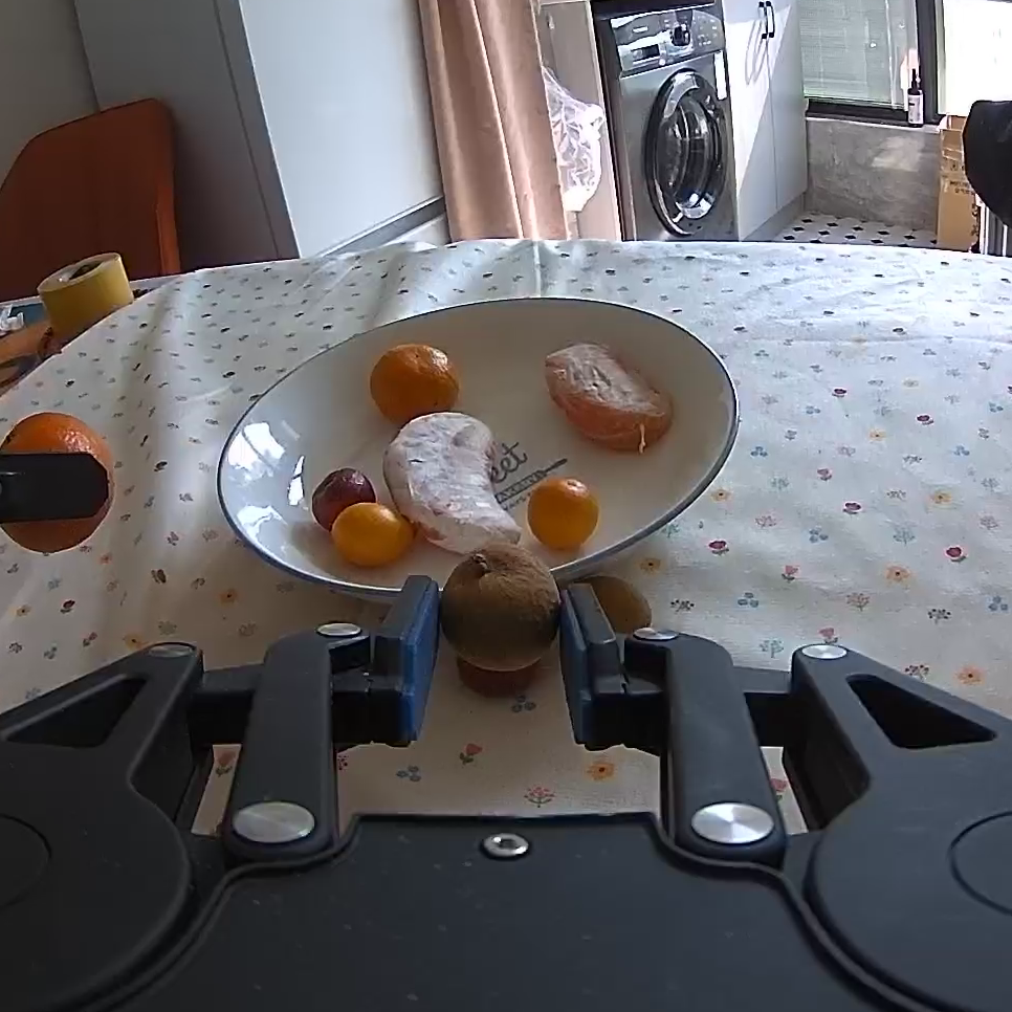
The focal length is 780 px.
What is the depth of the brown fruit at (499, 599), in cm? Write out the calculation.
Real span ~ 2.2 cm
Opposite edges: (499, 544), (499, 671)
Span in pixels = 671 - 544 = 127 px
Depth = focal length * real span / span in pixels = 780 * 2.2 / 127 = 13.5 cm
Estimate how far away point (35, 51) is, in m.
1.162
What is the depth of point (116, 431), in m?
0.432
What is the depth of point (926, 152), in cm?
235.6
